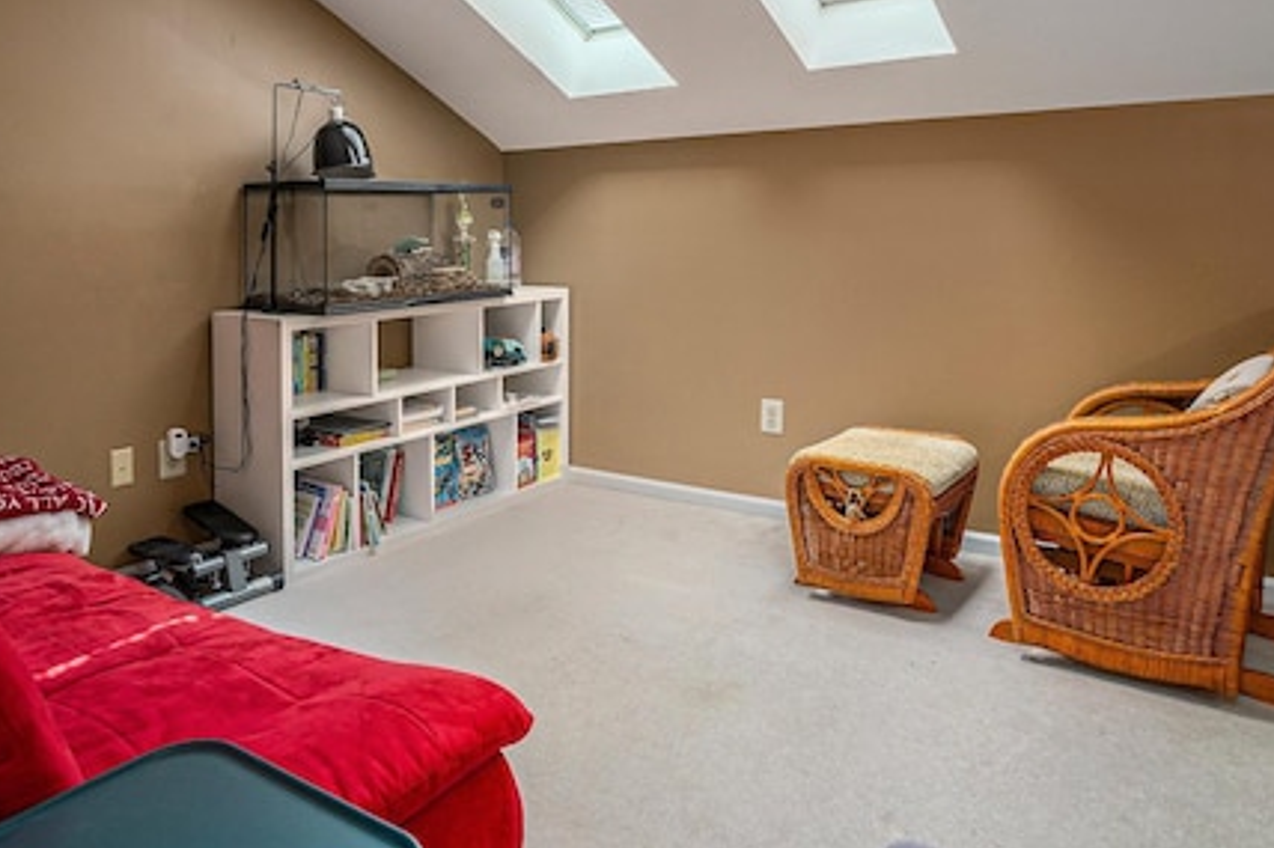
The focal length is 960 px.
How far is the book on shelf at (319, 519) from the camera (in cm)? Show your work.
Opposite edges: (323, 480), (318, 561)
Actual size ≈ 27.4 cm
Apparent size = √((323 − 318)² + (561 − 480)²) = 81 px
Depth = focal length × actual size / apparent size = 960 × 27.4 / 81 = 324.7 cm
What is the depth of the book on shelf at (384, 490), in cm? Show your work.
Opposite edges: (378, 449), (378, 544)
Actual size ≈ 35.7 cm
Apparent size = 544 − 449 = 95 px
Depth = focal length × actual size / apparent size = 960 × 35.7 / 95 = 360.8 cm
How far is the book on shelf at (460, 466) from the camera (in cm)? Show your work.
Opposite edges: (464, 427), (464, 502)
Actual size ≈ 30.5 cm
Apparent size = 502 − 427 = 75 px
Depth = focal length × actual size / apparent size = 960 × 30.5 / 75 = 390.4 cm
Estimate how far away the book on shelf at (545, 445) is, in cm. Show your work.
Opposite edges: (546, 415), (549, 480)
Actual size ≈ 29.0 cm
Apparent size = √((549 − 546)² + (480 − 415)²) = 65 px
Depth = focal length × actual size / apparent size = 960 × 29.0 / 65 = 428.3 cm
